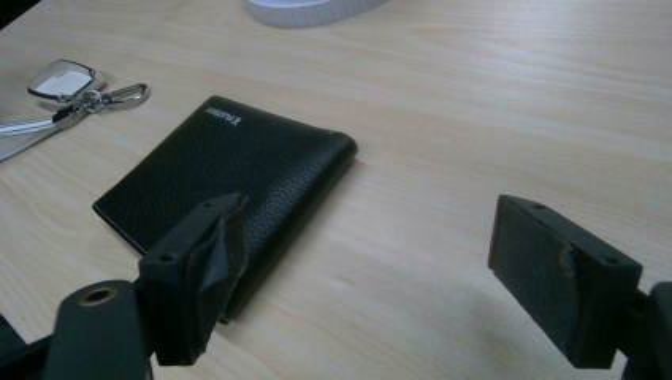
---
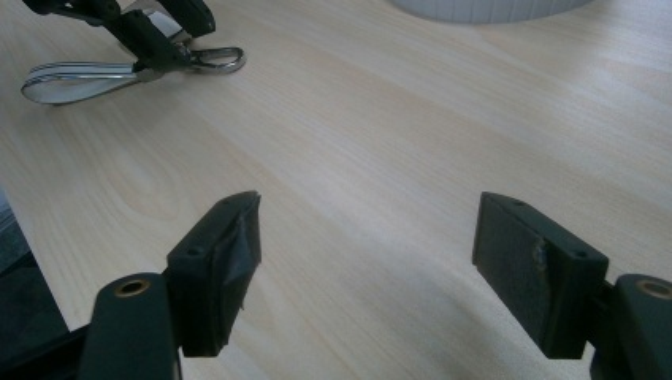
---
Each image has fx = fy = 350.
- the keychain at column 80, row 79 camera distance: 23.9 centimeters
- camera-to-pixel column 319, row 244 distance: 15.1 centimeters
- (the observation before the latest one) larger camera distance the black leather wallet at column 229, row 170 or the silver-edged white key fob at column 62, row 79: the silver-edged white key fob
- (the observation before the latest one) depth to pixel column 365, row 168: 17.4 centimeters
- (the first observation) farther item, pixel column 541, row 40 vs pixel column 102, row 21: pixel column 102, row 21
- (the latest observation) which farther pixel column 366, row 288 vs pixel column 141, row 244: pixel column 141, row 244
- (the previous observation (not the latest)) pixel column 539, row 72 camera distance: 17.8 centimeters
